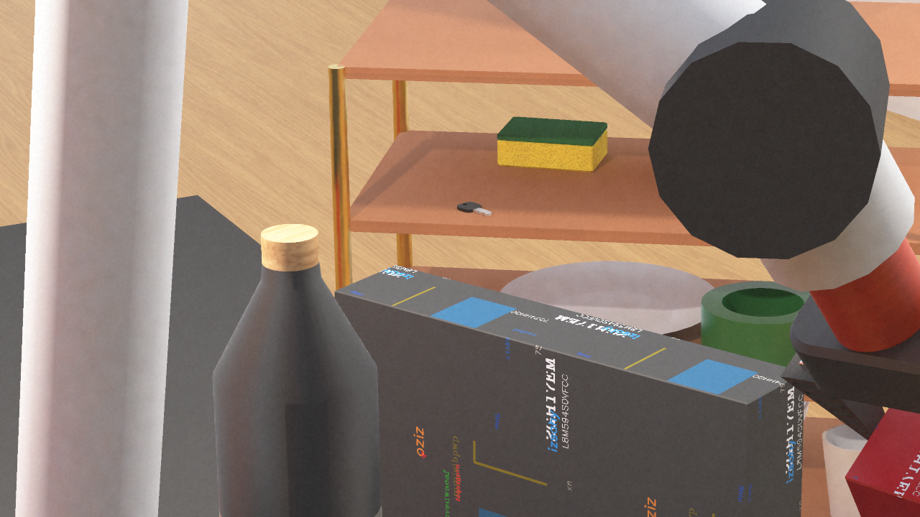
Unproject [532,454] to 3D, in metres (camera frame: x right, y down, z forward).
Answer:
(0.043, 0.116, 1.654)

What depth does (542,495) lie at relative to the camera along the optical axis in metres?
1.66

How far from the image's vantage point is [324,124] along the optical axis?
4841mm

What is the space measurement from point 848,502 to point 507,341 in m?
1.00

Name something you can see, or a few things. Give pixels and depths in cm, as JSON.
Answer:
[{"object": "bottle", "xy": [296, 396], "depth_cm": 144.7}]

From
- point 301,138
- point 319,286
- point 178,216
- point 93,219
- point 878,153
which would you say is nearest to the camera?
point 878,153

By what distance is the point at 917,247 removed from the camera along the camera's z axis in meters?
2.45

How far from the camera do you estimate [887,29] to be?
2.57 metres

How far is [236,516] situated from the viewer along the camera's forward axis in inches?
58.41

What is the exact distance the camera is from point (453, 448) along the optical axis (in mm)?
1694

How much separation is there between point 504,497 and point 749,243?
22.68 inches

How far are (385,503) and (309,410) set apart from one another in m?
0.31

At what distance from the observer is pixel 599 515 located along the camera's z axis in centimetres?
163.3

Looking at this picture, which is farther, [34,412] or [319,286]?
[319,286]

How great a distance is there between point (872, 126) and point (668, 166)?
0.08 meters

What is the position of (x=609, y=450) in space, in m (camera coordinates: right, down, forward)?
(0.087, 0.111, 1.614)

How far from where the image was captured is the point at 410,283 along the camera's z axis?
1730 millimetres

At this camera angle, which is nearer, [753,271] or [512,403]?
[512,403]
